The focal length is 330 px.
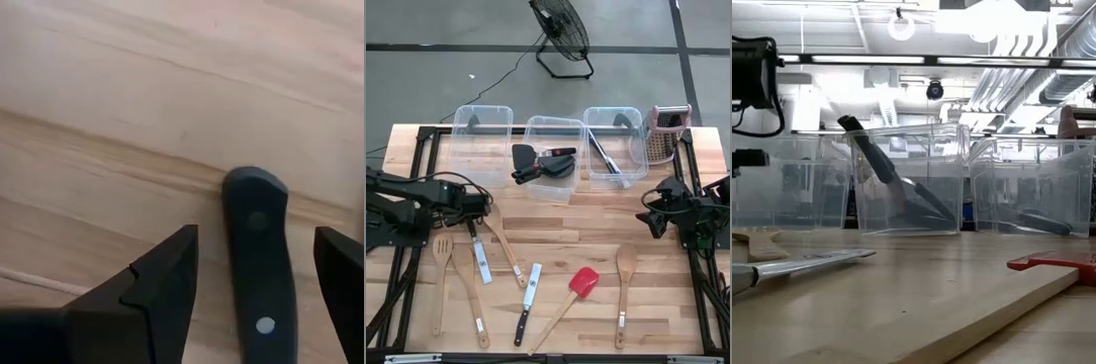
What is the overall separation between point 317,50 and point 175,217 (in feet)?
0.261

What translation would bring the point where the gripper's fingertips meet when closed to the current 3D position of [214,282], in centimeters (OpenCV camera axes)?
(-1.1, 2.0, 2.4)

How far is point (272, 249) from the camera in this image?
11.4 centimetres

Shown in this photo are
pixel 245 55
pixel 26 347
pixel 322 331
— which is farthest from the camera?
pixel 322 331

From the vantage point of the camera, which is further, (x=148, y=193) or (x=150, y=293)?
(x=148, y=193)

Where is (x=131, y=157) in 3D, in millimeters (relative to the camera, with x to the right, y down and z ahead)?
(-18, -9, 122)

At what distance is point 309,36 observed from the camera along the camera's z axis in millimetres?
109

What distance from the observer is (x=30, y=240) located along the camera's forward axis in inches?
5.16

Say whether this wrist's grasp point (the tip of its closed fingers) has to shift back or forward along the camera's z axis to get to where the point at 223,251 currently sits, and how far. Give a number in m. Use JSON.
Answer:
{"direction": "forward", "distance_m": 0.020}

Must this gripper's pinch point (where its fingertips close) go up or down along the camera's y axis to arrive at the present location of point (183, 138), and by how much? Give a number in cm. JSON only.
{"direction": "up", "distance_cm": 3.6}

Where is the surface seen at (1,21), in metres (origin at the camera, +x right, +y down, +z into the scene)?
(-0.058, -0.052, 0.115)

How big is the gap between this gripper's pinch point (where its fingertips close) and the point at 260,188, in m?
0.019

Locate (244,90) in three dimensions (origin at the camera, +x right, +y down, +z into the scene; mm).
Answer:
(22, -32, 114)

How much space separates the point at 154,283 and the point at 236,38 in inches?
3.37

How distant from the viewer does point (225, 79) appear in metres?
0.114

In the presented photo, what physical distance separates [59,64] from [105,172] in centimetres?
3.9

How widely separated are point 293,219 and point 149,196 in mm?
56

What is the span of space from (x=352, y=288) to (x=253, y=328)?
0.185ft

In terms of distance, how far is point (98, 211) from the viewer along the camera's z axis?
0.127m

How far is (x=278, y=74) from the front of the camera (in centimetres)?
11.2

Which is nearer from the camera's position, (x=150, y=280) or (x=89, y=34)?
(x=150, y=280)

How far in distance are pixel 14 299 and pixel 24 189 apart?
0.149 feet

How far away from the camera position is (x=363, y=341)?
68mm

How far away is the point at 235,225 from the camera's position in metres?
0.113

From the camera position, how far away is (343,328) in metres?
0.077

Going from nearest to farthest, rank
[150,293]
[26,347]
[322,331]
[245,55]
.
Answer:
[26,347] < [150,293] < [245,55] < [322,331]

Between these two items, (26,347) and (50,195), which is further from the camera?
(50,195)
